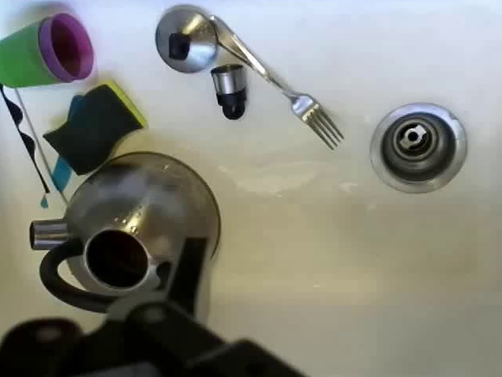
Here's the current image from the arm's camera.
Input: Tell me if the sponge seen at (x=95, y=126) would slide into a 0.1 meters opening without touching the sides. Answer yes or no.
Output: Yes
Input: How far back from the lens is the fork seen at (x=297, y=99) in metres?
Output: 0.688 meters
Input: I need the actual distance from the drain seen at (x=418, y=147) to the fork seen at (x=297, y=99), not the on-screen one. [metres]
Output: 0.156 meters
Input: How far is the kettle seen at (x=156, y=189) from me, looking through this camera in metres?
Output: 0.690 meters
